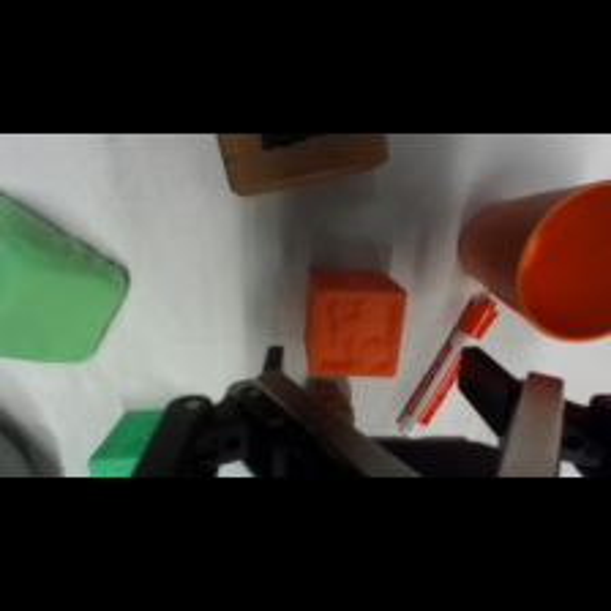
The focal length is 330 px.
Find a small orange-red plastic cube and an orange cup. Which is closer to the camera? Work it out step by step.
Small orange-red plastic cube: pixel (355, 320), depth ≈ 19.4 cm
Orange cup: pixel (546, 255), depth ≈ 22.8 cm
Compare the depths: 19.4 < 22.8
Closer: small orange-red plastic cube
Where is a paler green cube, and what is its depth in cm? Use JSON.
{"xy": [58, 301], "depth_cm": 20.0}
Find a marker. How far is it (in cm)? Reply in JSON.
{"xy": [481, 315], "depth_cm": 23.9}
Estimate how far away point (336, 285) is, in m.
0.198
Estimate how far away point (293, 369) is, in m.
0.257
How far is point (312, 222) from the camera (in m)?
0.226
